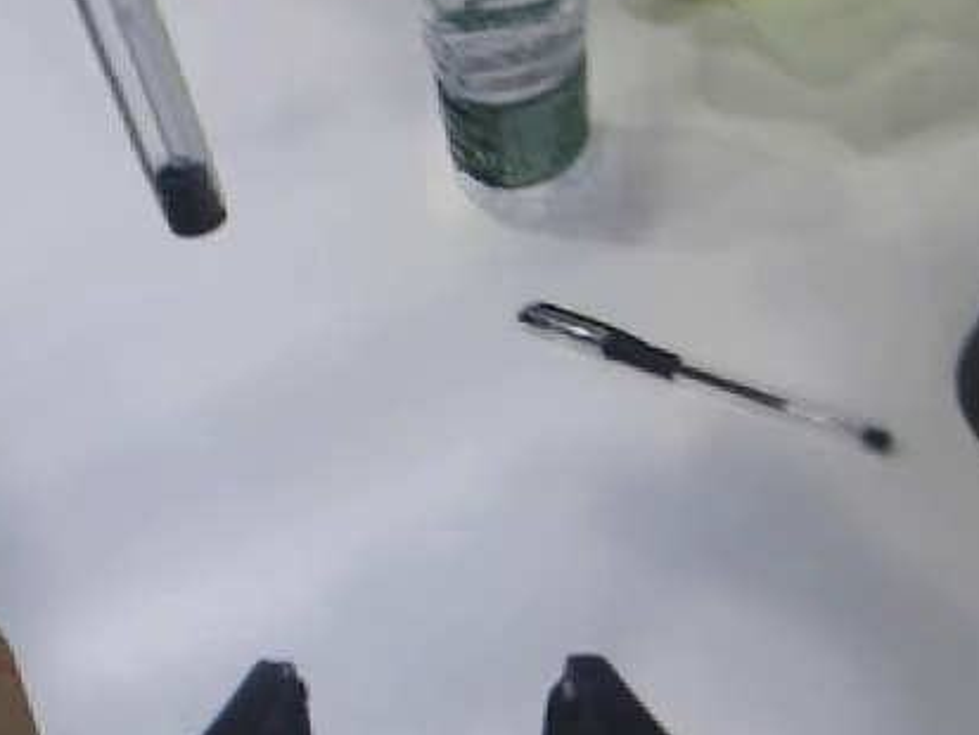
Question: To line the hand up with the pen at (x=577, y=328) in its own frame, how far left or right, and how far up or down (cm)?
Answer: 7.1 cm right / 7.8 cm down.

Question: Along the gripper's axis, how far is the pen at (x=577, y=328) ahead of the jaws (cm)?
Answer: 35.0 cm.

